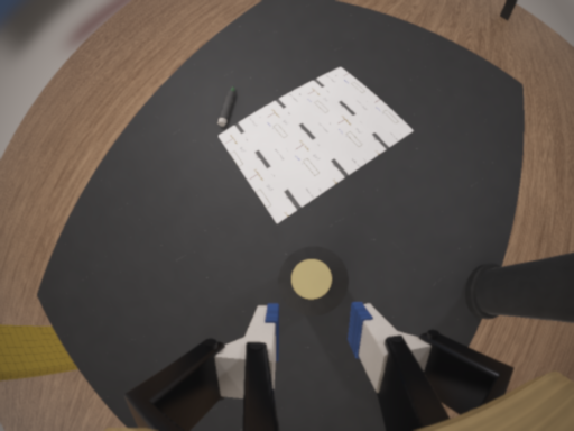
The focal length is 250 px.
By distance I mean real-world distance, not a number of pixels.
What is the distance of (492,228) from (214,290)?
1.564 ft

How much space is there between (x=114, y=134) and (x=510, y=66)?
3.13 meters

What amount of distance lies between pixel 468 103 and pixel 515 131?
134 mm

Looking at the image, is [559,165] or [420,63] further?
[559,165]

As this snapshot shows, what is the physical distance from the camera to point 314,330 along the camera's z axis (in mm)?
329

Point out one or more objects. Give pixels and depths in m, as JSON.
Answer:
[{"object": "marker", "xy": [227, 107], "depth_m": 0.446}]

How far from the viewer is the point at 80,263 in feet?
1.35

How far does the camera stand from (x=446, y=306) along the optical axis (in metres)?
0.31

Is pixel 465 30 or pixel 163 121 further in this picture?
pixel 465 30

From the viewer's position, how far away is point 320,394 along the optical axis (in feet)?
0.98

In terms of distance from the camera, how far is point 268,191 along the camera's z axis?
39.8 centimetres

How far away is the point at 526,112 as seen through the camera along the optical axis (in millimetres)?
1066

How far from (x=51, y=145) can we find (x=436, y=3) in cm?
400.3

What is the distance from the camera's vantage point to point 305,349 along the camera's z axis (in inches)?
12.68

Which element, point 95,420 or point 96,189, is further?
point 95,420

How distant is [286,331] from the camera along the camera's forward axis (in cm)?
33.3

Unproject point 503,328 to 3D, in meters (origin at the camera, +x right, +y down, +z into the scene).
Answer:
(1.026, 0.533, 0.779)

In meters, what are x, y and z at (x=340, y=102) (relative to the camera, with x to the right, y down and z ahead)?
(0.101, -0.213, 0.433)
